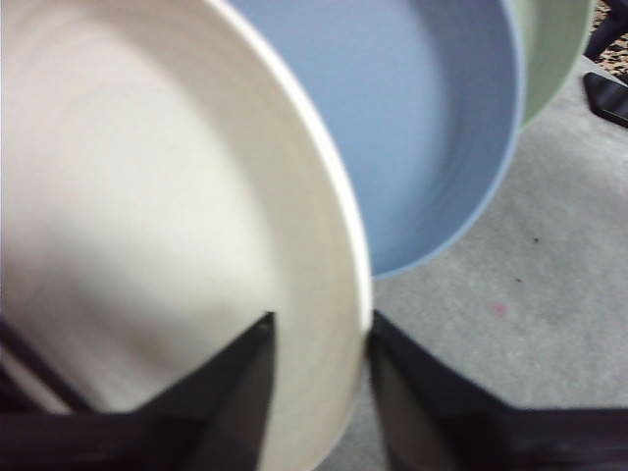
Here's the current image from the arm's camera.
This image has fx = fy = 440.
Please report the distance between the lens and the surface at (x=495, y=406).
3.1 in
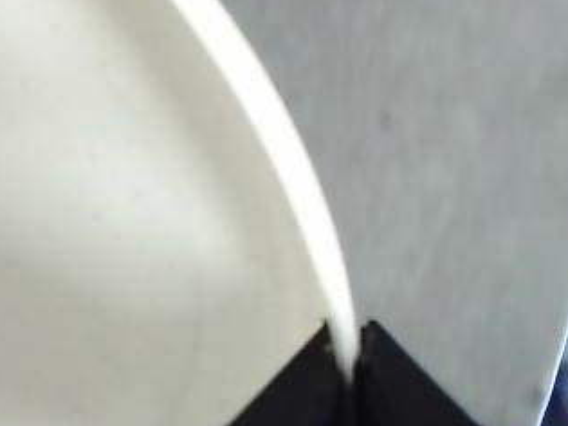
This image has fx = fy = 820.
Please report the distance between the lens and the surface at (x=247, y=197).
5.5 in
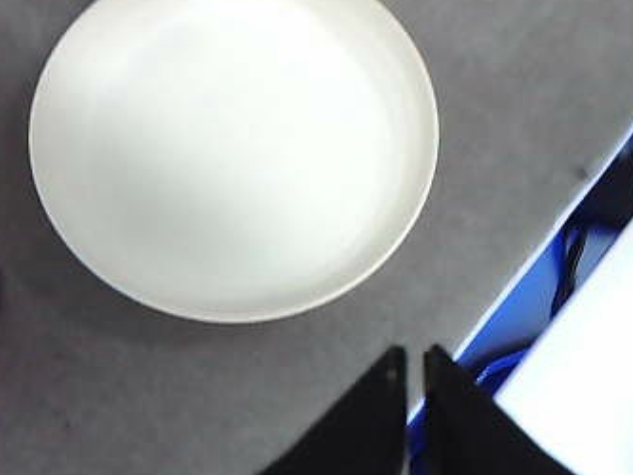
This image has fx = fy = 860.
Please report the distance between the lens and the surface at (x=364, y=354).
16.7 in
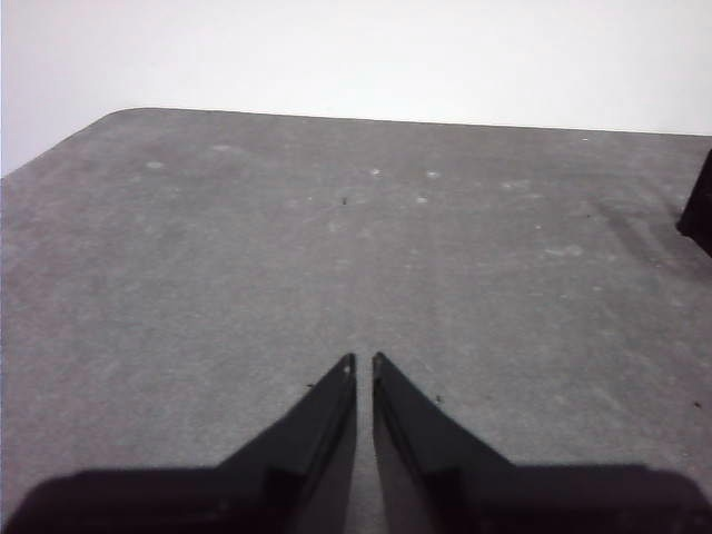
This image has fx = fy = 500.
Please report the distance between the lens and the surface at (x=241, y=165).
22.2 in
